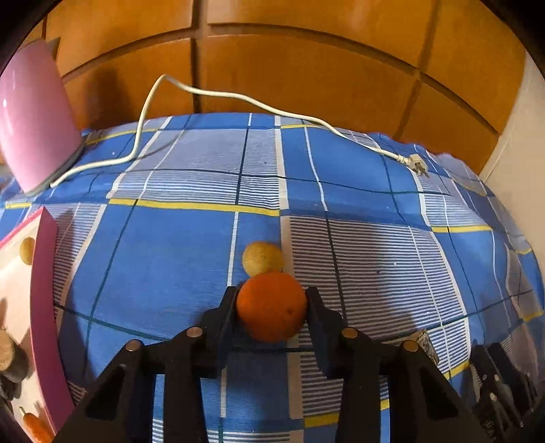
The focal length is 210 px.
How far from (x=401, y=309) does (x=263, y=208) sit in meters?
0.14

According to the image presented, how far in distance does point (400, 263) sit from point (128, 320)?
215 mm

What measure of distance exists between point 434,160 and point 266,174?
15.22 inches

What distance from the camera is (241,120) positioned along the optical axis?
0.887 ft

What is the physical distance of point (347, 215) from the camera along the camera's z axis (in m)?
0.18

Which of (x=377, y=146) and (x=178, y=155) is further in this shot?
(x=377, y=146)

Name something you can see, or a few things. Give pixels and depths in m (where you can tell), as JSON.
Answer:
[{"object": "pink-rimmed tray", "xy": [44, 306]}, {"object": "carrot", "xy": [35, 425]}, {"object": "pink kettle", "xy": [34, 112]}, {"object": "small yellow-brown round fruit", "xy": [262, 257], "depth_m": 0.124}]

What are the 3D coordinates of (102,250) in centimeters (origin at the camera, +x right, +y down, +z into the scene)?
(-13.7, 1.0, 12.9)

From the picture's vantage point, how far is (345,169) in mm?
226

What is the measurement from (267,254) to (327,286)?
50 mm

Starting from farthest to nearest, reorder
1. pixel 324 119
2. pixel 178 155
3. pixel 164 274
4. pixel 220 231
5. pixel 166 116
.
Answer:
pixel 324 119 → pixel 166 116 → pixel 178 155 → pixel 220 231 → pixel 164 274

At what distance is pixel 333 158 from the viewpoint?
9.17 inches

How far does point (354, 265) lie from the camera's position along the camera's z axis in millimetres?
153

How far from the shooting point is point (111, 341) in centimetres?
9.2

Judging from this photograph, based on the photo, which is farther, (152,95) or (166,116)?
(166,116)

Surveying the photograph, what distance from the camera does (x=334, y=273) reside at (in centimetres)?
14.7

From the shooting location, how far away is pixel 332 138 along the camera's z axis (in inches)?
9.66

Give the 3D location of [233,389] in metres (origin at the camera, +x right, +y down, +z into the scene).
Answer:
(-0.021, 0.084, 0.092)
